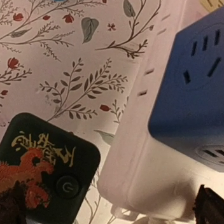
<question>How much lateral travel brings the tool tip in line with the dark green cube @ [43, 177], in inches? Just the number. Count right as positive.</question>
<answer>-1.4</answer>
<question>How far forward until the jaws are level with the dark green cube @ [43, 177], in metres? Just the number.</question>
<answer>0.015</answer>
